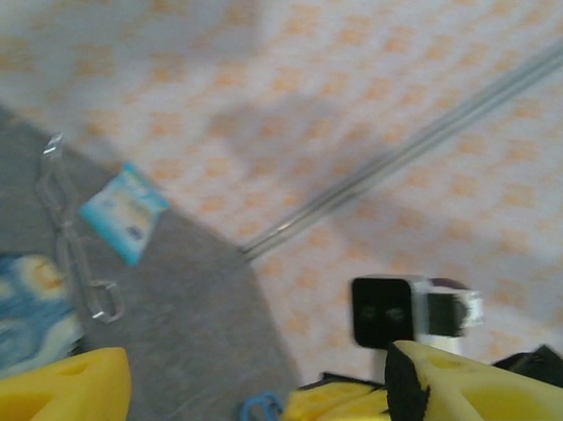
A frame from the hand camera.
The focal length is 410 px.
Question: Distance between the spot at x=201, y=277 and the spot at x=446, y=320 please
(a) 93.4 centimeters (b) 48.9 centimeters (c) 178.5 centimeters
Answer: b

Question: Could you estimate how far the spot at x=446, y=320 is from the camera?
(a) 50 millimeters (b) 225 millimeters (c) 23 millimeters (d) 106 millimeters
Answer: b

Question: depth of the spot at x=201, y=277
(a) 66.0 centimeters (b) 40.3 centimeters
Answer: a

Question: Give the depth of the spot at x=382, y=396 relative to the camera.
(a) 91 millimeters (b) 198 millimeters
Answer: b

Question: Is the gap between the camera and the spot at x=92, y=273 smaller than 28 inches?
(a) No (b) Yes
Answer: b

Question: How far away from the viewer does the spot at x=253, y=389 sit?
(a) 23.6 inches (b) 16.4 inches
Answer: a

